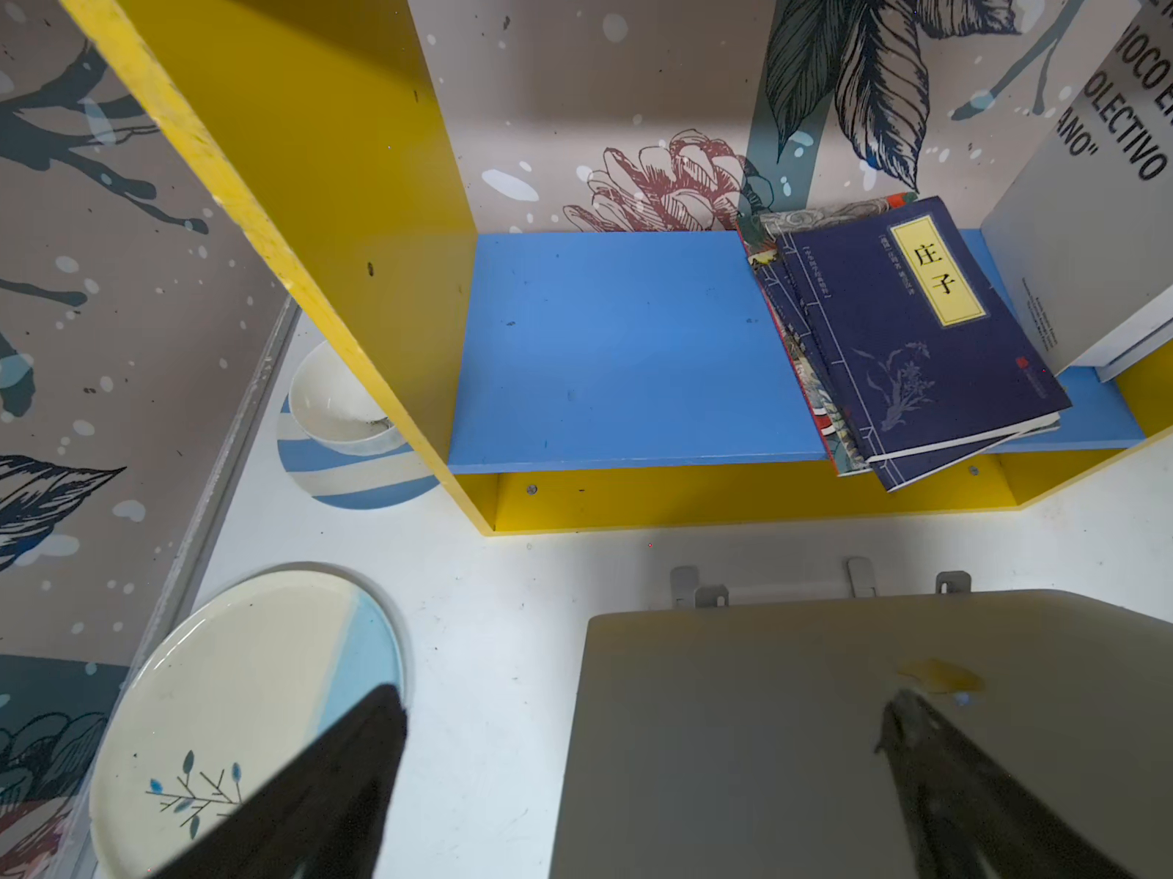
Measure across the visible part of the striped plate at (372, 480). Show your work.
Physical size ≈ 14.9 cm
Edge pixels: (277, 441), (422, 494)
Size in pixels = √((422 − 277)² + (494 − 441)²) = 154 px
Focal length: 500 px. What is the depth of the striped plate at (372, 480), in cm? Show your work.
Distance from the camera = focal length × physical size / size in pixels = 500 × 14.9 / 154 = 48.4 cm
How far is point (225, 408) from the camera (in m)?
0.532
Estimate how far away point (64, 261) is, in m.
0.382
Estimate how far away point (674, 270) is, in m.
0.404
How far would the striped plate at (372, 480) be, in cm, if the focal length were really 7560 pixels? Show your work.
Distance from the camera = focal length × physical size / size in pixels = 7560 × 14.9 / 154 = 731.5 cm
